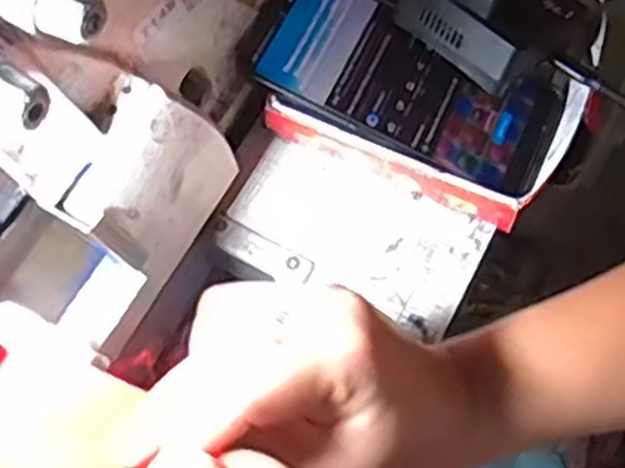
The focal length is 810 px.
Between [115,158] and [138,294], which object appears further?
[138,294]

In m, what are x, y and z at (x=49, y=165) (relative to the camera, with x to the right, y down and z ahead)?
(-0.096, -0.026, 0.310)

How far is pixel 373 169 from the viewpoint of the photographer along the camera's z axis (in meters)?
0.44

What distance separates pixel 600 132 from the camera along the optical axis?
991mm

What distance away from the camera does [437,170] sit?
0.41 meters

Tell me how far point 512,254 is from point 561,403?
0.85 meters

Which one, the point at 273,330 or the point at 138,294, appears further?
the point at 138,294

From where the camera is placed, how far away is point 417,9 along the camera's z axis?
1.318ft

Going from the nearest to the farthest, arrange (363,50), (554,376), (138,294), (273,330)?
(273,330), (554,376), (138,294), (363,50)

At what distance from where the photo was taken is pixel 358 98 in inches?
16.35

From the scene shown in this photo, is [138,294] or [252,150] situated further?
[252,150]

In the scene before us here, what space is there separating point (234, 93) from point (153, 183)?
0.11 meters

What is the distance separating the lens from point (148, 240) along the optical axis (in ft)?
1.21

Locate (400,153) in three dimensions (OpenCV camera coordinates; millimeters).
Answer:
(46, -42, 408)

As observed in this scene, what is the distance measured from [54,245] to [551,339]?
20.5cm

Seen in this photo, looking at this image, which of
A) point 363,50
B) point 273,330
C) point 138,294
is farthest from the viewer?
point 363,50

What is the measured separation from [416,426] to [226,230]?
0.18 m

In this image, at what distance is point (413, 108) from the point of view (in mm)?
416

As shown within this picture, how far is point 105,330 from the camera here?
0.37 m

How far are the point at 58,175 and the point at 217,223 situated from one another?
13.0 centimetres

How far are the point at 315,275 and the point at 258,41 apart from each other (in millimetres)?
125

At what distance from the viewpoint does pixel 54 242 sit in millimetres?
346

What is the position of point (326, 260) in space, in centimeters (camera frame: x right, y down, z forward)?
(0.9, 1.3, 42.6)
